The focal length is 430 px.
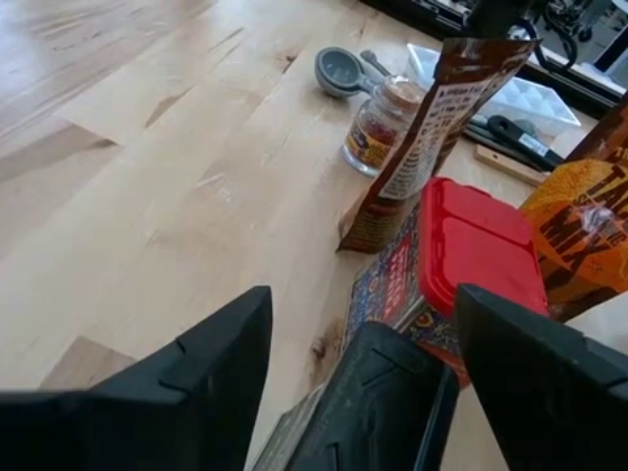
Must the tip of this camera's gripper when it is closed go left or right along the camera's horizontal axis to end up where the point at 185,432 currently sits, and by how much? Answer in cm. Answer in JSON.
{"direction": "left", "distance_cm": 3.0}

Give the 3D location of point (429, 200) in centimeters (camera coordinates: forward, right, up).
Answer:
(16.1, 4.4, 1.3)

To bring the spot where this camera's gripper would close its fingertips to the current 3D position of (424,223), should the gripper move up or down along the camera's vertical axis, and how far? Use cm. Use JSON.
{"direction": "up", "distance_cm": 2.3}

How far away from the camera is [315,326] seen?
0.668 ft

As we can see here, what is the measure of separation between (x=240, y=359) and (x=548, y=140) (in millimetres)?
445

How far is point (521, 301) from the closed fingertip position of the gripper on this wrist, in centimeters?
6.2

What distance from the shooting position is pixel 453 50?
0.151 m

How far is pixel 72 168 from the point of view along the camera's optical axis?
0.705 ft

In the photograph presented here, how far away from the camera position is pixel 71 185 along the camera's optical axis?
0.209 metres

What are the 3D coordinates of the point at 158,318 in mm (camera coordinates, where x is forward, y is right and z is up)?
(181, -66, -35)

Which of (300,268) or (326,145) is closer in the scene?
(300,268)

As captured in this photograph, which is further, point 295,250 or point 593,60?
point 593,60

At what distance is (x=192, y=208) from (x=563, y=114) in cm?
38.7

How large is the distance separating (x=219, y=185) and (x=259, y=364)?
163mm

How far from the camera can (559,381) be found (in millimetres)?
65

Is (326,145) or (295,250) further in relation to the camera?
(326,145)

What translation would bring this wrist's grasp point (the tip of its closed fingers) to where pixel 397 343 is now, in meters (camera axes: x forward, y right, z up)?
(0.004, 0.009, -0.011)

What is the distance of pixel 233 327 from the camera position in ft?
0.258

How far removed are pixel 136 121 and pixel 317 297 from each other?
0.491 feet

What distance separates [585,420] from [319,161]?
238 mm

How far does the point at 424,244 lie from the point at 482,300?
2.25 inches

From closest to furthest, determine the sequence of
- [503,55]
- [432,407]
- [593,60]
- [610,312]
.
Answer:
[432,407] → [503,55] → [610,312] → [593,60]

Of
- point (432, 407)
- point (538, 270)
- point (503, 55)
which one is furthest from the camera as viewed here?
point (503, 55)

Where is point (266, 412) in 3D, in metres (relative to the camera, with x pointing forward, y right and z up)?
(0.171, -0.019, -0.071)

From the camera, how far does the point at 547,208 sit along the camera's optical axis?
0.245 m

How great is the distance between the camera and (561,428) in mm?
64

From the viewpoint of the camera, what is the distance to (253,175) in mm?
254
